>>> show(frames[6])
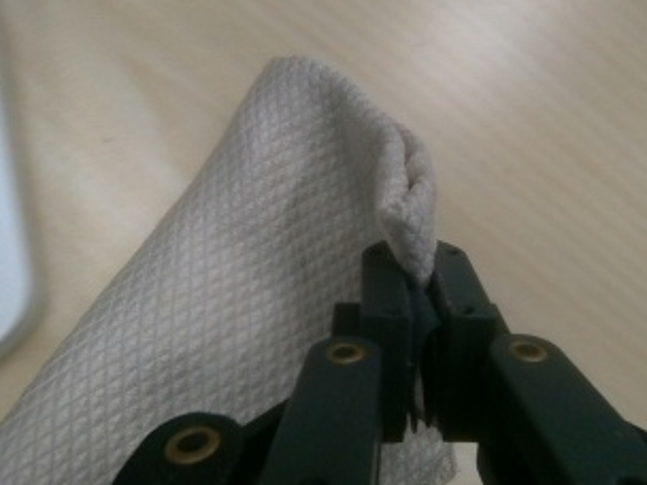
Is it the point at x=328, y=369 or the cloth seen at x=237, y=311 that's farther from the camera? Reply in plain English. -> The cloth seen at x=237, y=311 sits farther back.
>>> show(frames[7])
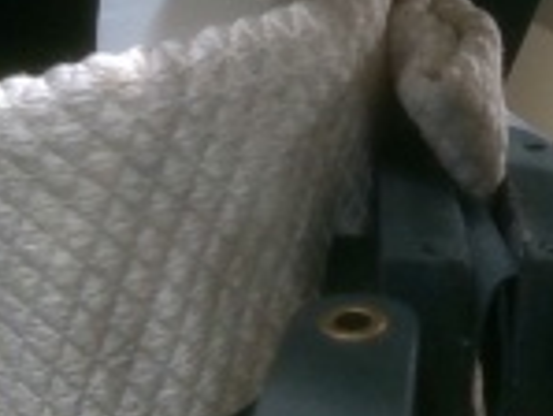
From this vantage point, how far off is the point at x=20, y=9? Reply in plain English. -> That's 1.157 meters.
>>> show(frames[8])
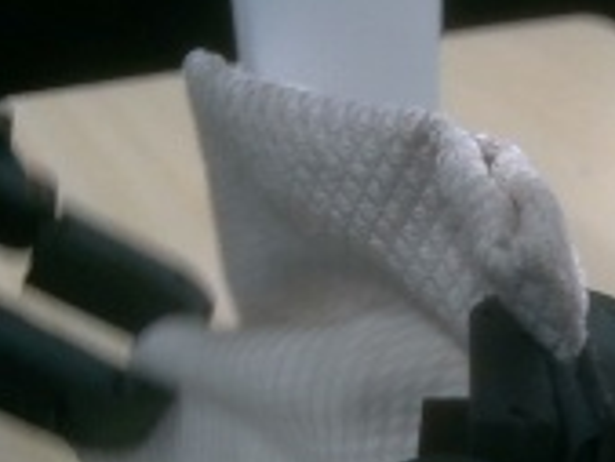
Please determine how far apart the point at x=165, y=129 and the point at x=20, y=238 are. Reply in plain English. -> I get 0.261 meters.
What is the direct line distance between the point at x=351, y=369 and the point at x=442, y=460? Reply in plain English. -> ~0.055 meters
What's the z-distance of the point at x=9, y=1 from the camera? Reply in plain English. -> 1.140 meters or so.
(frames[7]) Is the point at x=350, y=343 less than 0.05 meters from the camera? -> Nope
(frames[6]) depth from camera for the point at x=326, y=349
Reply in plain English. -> The point at x=326, y=349 sits about 0.070 meters away.
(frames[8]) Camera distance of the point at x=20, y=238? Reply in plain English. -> It's about 0.196 meters away.
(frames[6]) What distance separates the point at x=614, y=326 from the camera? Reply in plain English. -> 0.151 meters, roughly.
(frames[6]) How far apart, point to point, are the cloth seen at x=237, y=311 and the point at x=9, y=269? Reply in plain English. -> It comes to 0.060 meters.
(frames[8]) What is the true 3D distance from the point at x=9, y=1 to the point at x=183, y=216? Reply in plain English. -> 0.865 meters or so.
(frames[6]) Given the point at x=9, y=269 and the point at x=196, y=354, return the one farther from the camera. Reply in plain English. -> The point at x=9, y=269 lies farther out.
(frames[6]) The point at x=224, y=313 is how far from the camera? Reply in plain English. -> About 0.100 meters from the camera.
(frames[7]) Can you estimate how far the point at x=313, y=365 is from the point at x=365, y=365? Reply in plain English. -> approx 0.004 meters
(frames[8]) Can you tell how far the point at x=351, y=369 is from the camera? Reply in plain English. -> I'd estimate 0.124 meters.
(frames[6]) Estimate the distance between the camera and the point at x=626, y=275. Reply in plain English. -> Depth: 0.161 meters.
